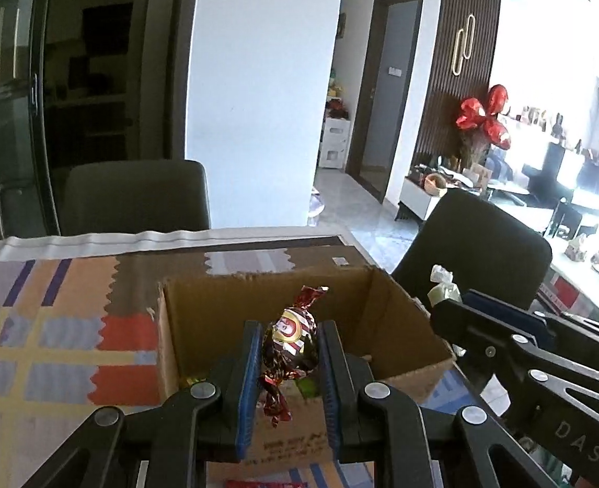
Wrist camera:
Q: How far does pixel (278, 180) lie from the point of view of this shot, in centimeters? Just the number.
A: 146.4
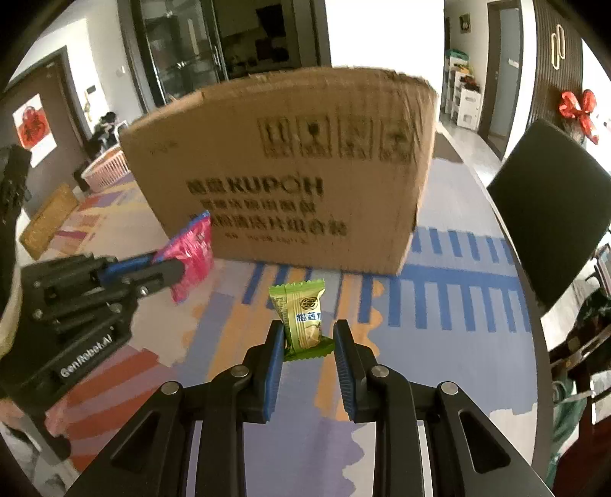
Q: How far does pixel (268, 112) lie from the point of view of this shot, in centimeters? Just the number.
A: 10.2
